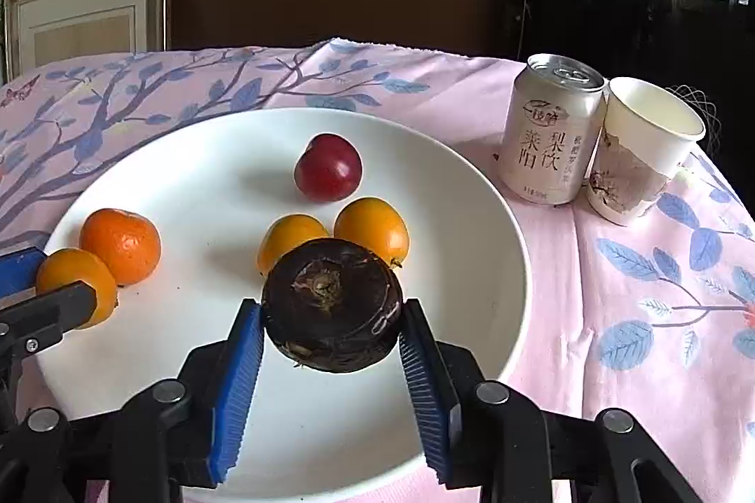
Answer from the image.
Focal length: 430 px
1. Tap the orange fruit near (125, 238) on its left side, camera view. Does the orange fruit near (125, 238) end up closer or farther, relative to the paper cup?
closer
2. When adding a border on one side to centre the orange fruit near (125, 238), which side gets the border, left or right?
left
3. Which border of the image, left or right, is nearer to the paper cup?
right
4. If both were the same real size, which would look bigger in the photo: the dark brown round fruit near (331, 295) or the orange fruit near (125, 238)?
the dark brown round fruit
